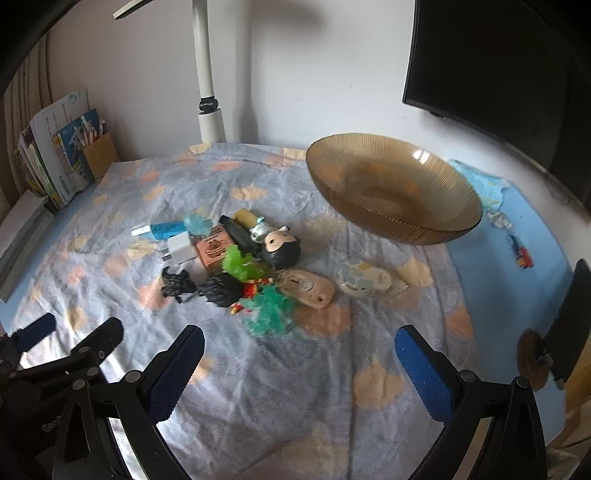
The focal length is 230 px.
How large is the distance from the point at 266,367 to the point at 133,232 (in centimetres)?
25.8

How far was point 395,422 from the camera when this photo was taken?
0.142 m

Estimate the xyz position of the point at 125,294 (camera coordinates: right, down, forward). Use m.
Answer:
(-0.208, 0.040, 0.215)

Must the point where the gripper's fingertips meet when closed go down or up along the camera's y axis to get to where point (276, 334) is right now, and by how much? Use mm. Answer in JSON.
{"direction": "down", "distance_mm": 29}

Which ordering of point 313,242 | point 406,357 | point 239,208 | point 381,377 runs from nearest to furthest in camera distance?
point 406,357, point 381,377, point 313,242, point 239,208

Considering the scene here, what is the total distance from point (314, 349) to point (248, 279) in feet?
0.294

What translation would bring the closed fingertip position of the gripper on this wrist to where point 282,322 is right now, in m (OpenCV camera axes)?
(-0.014, 0.016, 0.063)

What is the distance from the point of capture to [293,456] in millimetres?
127

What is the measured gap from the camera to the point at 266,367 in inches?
7.00

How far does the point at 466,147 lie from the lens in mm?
347

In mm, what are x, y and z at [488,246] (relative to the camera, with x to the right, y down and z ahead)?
(322, -27, 285)

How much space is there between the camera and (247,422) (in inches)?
5.72

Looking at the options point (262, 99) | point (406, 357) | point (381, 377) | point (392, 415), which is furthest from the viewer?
point (262, 99)

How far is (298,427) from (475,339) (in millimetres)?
208

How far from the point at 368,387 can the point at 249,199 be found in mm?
289

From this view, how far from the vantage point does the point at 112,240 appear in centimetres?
27.0

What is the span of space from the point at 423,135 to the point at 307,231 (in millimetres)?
340

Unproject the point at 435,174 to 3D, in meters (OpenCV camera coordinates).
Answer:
(0.239, -0.151, 0.321)

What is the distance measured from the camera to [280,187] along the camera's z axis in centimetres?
34.6

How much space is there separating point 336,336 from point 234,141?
448 millimetres

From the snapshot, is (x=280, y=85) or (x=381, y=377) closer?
(x=381, y=377)

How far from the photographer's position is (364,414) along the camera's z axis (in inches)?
5.89

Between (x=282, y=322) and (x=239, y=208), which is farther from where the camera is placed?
(x=239, y=208)

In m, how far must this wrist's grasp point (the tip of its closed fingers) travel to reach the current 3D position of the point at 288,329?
0.076

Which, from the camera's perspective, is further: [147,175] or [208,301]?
[147,175]

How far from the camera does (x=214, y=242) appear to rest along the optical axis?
24.4 cm

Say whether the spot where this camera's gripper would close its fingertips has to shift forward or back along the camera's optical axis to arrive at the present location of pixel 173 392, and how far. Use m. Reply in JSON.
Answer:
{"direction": "back", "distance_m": 0.061}
